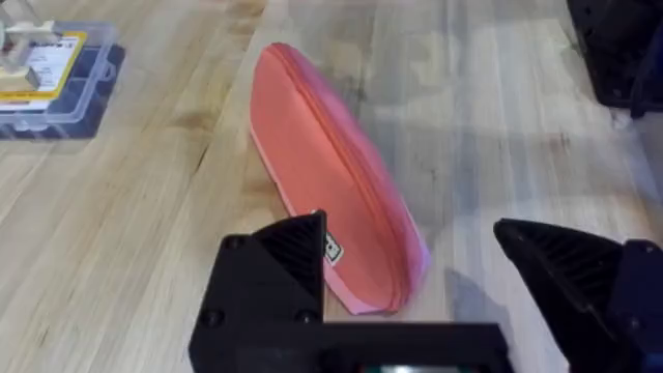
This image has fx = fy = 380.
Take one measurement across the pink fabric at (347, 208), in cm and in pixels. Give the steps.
Real span ≈ 20.8 cm
Opposite edges: (263, 51), (400, 306)
Apparent span = √((400 - 263)² + (306 - 51)²) = 289 px
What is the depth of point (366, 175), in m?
0.230
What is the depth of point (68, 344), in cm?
26.4
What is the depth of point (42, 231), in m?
0.308
